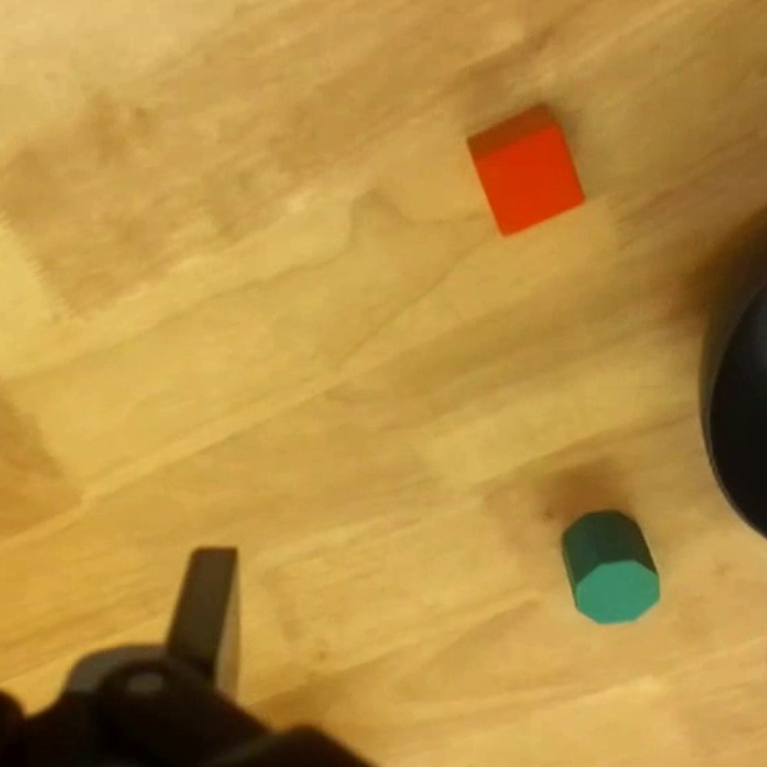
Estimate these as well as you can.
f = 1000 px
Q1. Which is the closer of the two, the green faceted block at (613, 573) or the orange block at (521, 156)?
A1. the orange block

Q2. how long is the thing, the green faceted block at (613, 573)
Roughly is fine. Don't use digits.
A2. five centimetres

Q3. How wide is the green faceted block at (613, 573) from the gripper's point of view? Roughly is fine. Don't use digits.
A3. four centimetres

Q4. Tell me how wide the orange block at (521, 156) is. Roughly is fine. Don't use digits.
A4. three centimetres

